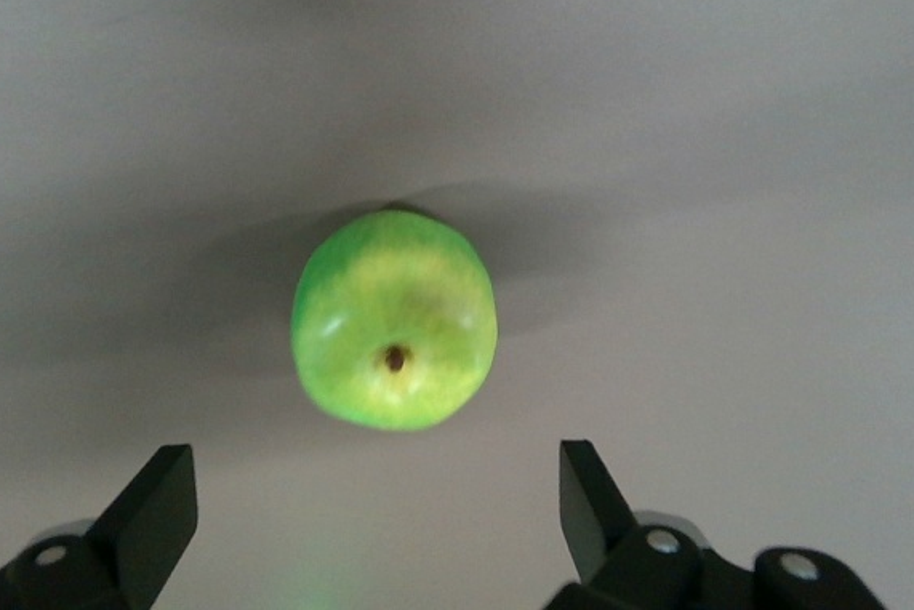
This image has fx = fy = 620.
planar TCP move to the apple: Right: 0 cm; up: 3 cm.
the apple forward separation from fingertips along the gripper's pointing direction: 5 cm.
